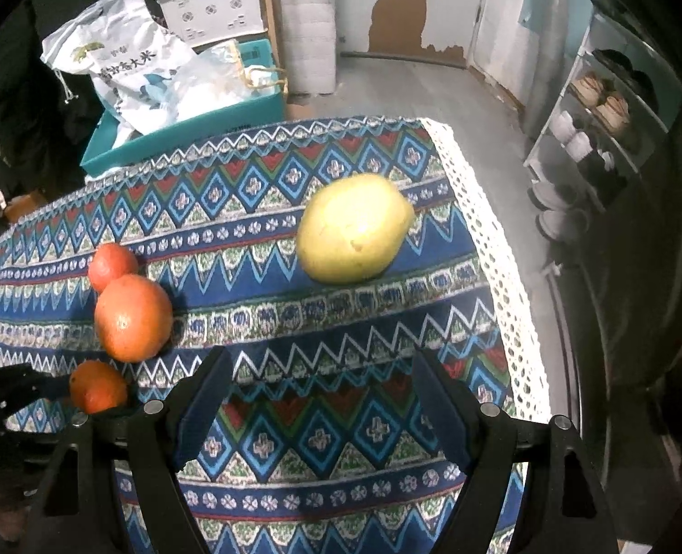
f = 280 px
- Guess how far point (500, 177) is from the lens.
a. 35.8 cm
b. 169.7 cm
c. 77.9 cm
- c
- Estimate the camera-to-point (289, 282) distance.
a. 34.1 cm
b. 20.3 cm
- b
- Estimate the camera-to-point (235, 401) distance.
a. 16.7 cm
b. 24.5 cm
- a
